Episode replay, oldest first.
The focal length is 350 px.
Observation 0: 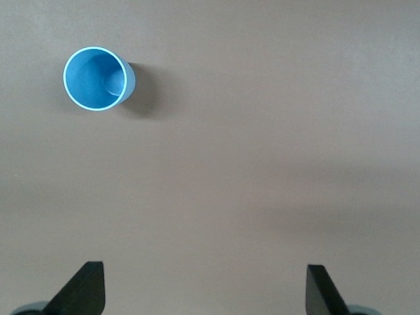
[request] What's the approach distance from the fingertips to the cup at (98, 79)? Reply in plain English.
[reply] Approximately 371 millimetres.
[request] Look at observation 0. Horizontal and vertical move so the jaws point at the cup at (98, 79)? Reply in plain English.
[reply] Go 185 millimetres to the left and 117 millimetres up.
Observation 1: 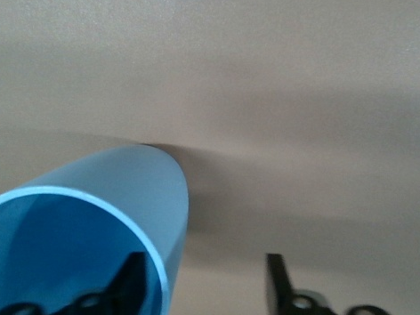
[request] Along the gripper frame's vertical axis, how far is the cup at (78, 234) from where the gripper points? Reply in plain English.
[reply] Go 10 millimetres up.
